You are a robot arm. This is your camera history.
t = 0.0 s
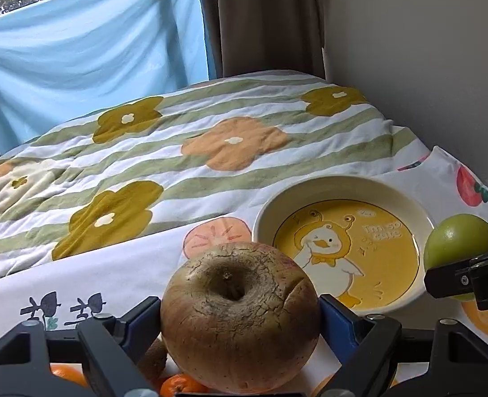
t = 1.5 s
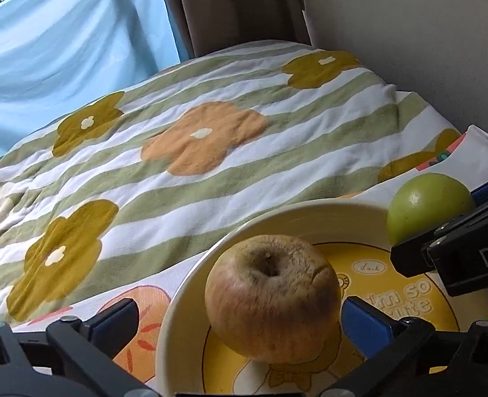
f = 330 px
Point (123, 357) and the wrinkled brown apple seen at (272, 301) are 13.7 centimetres apart.
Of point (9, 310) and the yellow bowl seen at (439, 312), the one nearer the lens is the yellow bowl seen at (439, 312).
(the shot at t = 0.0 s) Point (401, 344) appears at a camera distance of 8.6 centimetres.
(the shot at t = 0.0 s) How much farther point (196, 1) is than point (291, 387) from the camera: 114.0 centimetres.
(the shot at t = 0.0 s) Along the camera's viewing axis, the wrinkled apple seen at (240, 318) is 11.6 centimetres out.
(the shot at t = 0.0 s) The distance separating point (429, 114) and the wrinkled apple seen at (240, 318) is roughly 110.1 centimetres.
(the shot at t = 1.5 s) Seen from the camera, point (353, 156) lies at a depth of 57.5 centimetres.
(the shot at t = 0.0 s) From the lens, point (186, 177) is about 81.3 centimetres away.
